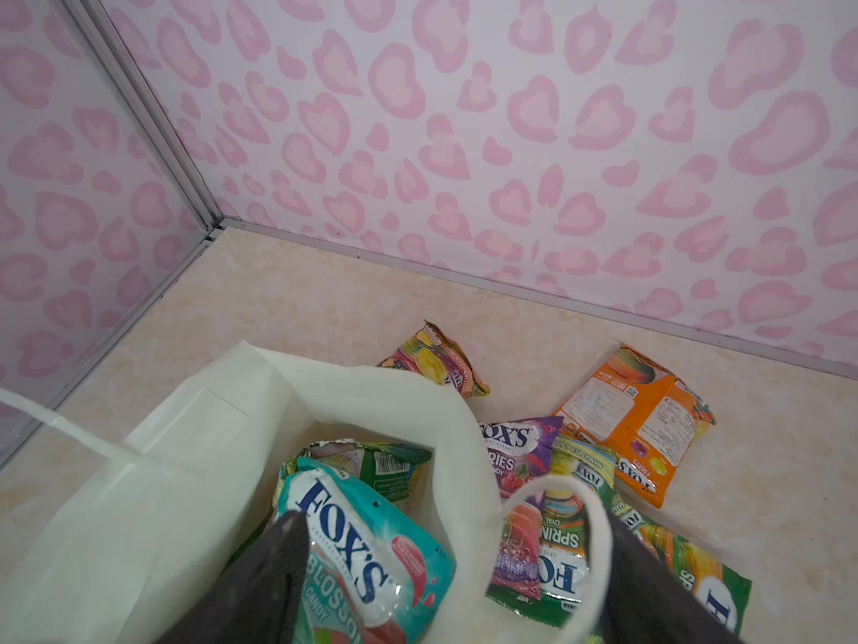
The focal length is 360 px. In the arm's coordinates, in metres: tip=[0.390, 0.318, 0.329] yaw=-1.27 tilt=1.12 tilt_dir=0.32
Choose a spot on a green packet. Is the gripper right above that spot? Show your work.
Green packet: pixel (716, 584)
Spot straight below the gripper: (453, 598)
Offset right in the picture ≈ 0.240 m
Offset up in the picture ≈ 0.009 m
Picture right, in the arm's axes = (cos(yaw), sin(yaw)) = (cos(-1.27), sin(-1.27)) = (0.296, -0.955)
Picture up, in the arm's axes = (-sin(yaw), cos(yaw)) = (0.955, 0.296)
Move = offset right × picture right + offset up × picture up = 0.240 × (0.296, -0.955) + 0.009 × (0.955, 0.296) = (0.080, -0.227) m
Target = tip + move = (0.390, 0.318) + (0.080, -0.227) = (0.470, 0.091) m
Length of the move = √(0.080² + (-0.227)²) = 0.241 m
Lined up (within 0.02 m)? 0.241 ≥ 0.02, so no
